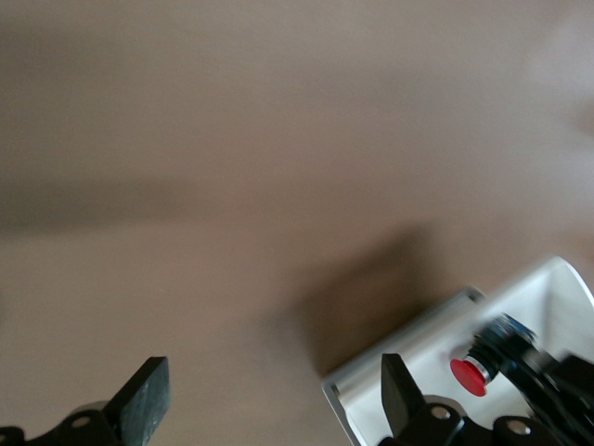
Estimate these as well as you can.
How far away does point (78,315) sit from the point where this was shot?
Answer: Depth: 345 mm.
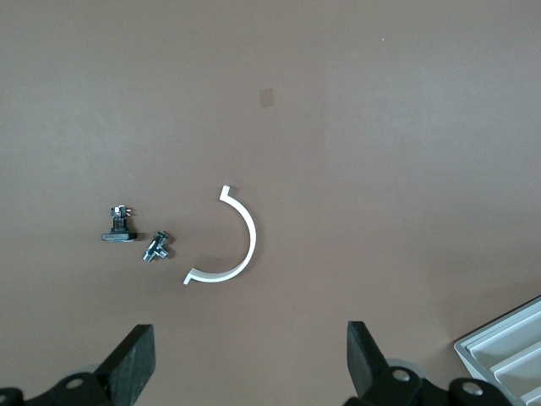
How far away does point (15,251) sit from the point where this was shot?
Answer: Depth: 623 mm.
